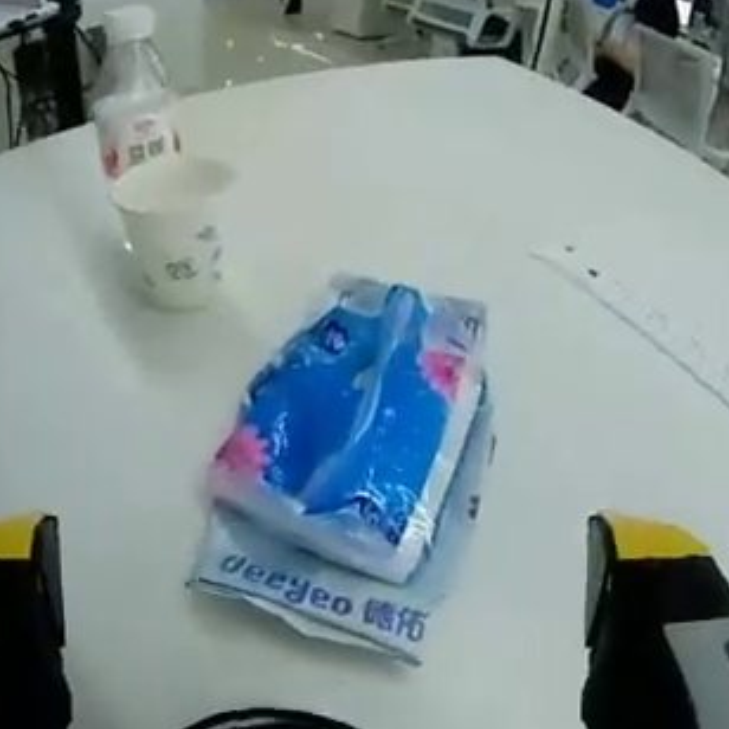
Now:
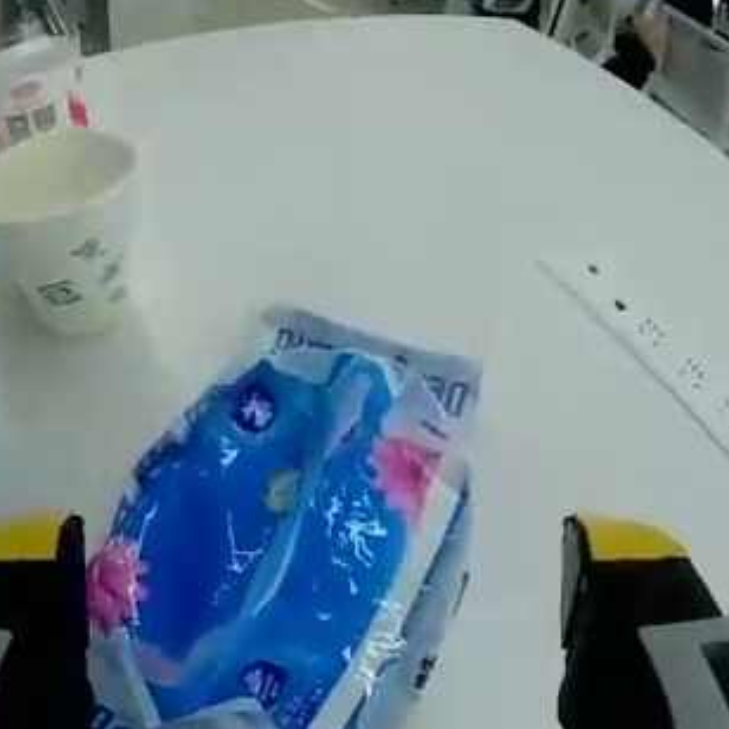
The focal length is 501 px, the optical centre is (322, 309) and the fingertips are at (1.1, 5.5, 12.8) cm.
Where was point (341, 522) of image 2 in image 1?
[402, 404]
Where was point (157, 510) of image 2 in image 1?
[270, 405]
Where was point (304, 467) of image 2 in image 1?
[374, 365]
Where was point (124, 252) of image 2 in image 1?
[226, 240]
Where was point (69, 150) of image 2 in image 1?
[185, 166]
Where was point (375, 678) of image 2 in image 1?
[439, 512]
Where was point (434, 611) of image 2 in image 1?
[474, 463]
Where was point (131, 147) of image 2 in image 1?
[228, 165]
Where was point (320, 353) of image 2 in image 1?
[377, 290]
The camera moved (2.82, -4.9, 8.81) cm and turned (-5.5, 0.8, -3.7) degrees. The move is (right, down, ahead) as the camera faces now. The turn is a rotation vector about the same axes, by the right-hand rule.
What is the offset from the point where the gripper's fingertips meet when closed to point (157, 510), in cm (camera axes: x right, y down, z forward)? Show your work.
In image 1: (270, 405)
Lens distortion: too large to triangulate
Depth ≈ 16.4 cm
Right of the camera ≈ -6.0 cm
Down from the camera ≈ 7.3 cm
From the fingertips = (right, down, depth) - fingertips = (-6.0, 7.3, 16.4) - (1.1, 5.5, 12.8) = (-7.1, 1.8, 3.6) cm
Would closing now pinch that exact spot? no
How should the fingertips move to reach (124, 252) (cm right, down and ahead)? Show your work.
In image 1: (226, 240)
Lens distortion: too large to triangulate
Depth ≈ 21.0 cm
Right of the camera ≈ -8.8 cm
Down from the camera ≈ -2.6 cm
From the fingertips = (right, down, depth) - fingertips = (-8.8, -2.6, 21.0) - (1.1, 5.5, 12.8) = (-9.9, -8.1, 8.2) cm
Would closing now pinch that exact spot? no
